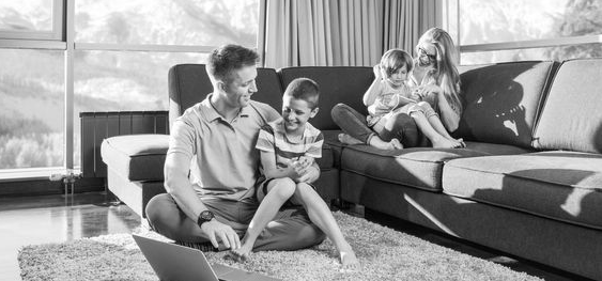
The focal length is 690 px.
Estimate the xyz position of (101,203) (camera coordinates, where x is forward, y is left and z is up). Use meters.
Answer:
(4.01, 1.18, -0.37)

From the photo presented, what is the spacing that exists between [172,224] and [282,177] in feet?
1.48

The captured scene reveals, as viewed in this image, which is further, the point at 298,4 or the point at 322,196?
the point at 298,4

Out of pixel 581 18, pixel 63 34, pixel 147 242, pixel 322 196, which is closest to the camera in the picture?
pixel 147 242

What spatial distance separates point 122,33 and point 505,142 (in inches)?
116

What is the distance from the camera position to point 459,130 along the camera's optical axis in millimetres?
3642

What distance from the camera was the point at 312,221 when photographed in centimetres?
264

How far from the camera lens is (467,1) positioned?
573cm

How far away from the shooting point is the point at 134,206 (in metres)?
3.29

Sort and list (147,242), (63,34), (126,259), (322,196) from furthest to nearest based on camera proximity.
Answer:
(63,34) → (322,196) → (126,259) → (147,242)

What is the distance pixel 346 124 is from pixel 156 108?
85.0 inches

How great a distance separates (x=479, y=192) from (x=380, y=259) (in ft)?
1.51

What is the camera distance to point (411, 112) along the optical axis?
11.4 ft

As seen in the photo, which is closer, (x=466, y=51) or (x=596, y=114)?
(x=596, y=114)

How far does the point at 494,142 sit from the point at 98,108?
2.97 m

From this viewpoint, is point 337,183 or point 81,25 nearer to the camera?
point 337,183

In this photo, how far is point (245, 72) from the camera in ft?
8.15

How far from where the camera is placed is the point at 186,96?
360cm

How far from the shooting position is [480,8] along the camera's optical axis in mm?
5976

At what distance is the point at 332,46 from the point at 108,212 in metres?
2.20

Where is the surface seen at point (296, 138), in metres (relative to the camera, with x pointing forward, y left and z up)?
(2.71, 0.02, 0.01)

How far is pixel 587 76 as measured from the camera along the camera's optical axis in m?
3.08

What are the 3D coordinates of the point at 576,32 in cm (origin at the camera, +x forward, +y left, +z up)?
(656, -261, 102)
